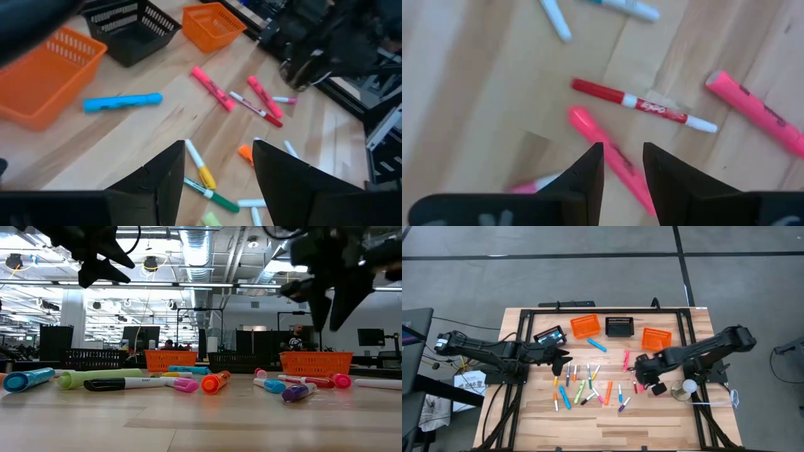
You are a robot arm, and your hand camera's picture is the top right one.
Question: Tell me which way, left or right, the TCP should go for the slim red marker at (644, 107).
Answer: right

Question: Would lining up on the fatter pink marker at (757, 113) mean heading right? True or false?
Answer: true

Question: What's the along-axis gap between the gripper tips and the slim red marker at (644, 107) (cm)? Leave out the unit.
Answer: 7.4

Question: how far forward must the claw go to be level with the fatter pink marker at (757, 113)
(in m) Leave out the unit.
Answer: 0.069

